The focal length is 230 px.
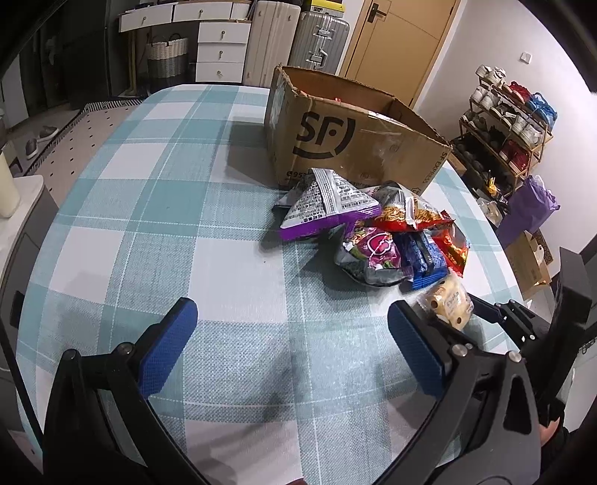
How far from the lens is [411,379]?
0.15 m

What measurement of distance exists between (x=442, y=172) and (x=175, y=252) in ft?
1.62

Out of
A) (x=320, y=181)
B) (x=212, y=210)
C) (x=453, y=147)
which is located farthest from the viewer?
(x=453, y=147)

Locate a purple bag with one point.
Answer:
(530, 208)

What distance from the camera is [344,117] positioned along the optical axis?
0.18 m

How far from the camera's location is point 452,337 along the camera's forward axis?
0.503 ft

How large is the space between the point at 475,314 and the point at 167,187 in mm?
373

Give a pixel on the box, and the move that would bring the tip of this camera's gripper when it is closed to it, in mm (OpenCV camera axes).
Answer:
(354, 142), offset (60, -124, 75)

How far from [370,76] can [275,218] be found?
2.32 metres

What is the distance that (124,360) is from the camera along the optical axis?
5.3 centimetres

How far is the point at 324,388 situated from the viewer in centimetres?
13.9

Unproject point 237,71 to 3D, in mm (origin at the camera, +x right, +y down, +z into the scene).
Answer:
(-389, -1148, 1293)

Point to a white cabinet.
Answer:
[22, 208]

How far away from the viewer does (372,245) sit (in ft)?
0.56

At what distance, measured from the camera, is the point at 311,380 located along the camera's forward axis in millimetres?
142

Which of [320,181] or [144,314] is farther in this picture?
[320,181]

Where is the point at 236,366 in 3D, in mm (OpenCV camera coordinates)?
(-39, 92, 137)

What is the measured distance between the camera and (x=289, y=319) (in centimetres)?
16.8

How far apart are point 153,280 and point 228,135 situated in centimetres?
22.4

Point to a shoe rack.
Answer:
[511,122]

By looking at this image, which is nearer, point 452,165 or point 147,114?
point 147,114
